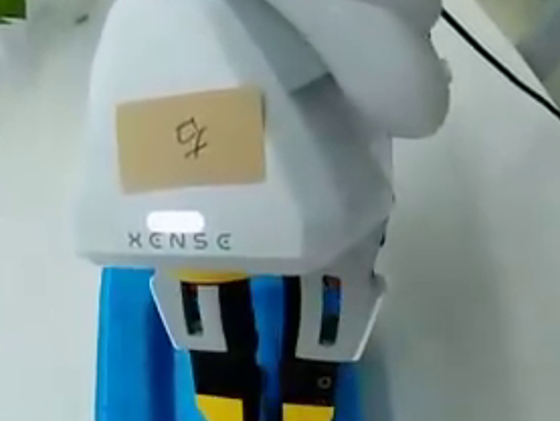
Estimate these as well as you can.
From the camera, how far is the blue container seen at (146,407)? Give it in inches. 8.7 inches
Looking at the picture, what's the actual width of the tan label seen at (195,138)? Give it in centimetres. 1.5 centimetres
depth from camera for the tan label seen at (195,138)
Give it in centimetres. 6.6 centimetres
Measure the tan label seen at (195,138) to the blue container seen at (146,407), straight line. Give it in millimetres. 197 millimetres
